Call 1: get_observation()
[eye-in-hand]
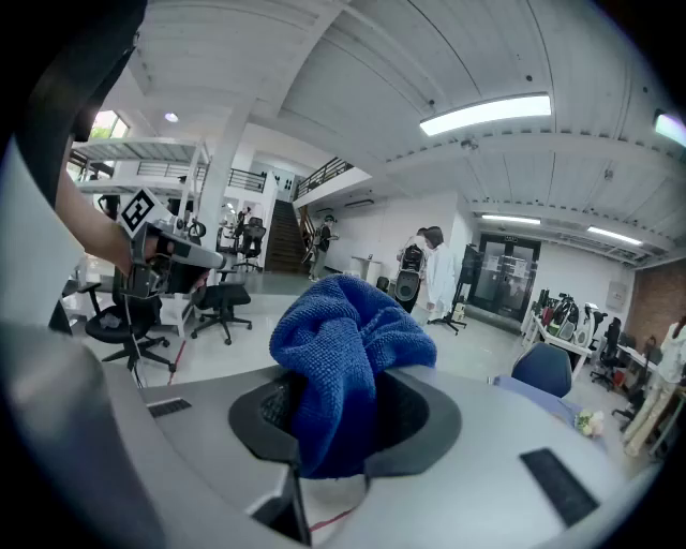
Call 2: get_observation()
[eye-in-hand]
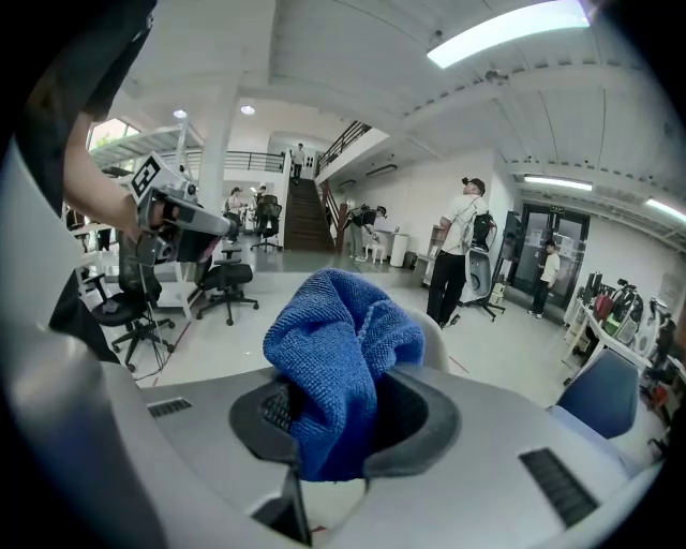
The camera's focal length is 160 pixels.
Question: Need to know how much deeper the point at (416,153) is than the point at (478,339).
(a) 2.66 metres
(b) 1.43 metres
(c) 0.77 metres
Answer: b

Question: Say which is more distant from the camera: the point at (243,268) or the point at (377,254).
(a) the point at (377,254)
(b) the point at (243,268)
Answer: a

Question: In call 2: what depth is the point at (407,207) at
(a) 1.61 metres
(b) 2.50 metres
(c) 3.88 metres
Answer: c

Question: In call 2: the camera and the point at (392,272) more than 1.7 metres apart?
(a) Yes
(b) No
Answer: a

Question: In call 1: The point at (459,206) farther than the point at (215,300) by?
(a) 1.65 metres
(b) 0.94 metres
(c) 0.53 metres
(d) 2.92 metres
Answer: a

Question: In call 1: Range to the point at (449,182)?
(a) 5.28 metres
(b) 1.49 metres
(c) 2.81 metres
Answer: c

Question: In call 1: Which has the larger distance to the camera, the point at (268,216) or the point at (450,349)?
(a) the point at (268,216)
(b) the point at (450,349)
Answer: a

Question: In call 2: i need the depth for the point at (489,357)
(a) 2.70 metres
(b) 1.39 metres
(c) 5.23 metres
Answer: b

